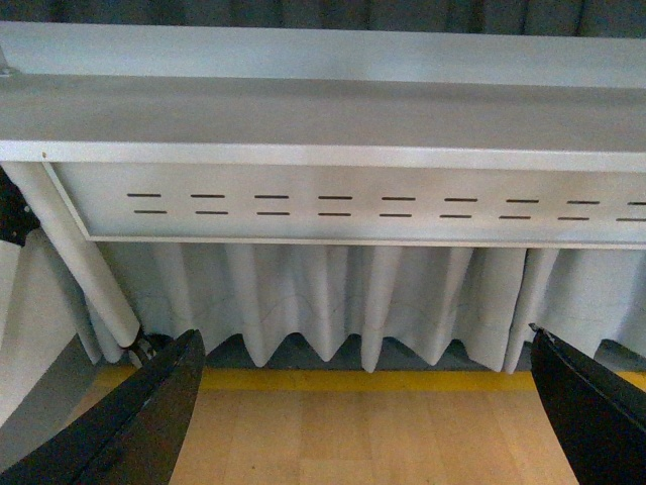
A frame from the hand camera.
**Question:** Compared with pixel (x=447, y=406), is the table leg near (x=80, y=263) farther from the camera?
**Answer:** no

**Question:** please estimate depth for pixel (x=579, y=388)
(in mm)
**Answer:** roughly 80 mm

**Question:** how far is pixel (x=578, y=312) from pixel (x=325, y=313) in real life
(in mm)
**Answer:** roughly 460 mm

**Question:** For this image, determine the depth of pixel (x=38, y=367). (in mm)
**Answer:** roughly 591 mm

**Question:** Estimate the true distance between the table leg near (x=80, y=263) and pixel (x=625, y=287). (in mm)
**Answer:** roughly 919 mm

**Question:** Quick check: how far is pixel (x=579, y=388) from pixel (x=38, y=367) in mm?
**Answer:** roughly 711 mm

**Question:** Say how far pixel (x=364, y=448) is from pixel (x=447, y=406). (in mm)
**Answer:** roughly 182 mm

**Question:** What distance separates pixel (x=364, y=448) from the camera in mm?
**Answer:** roughly 685 mm

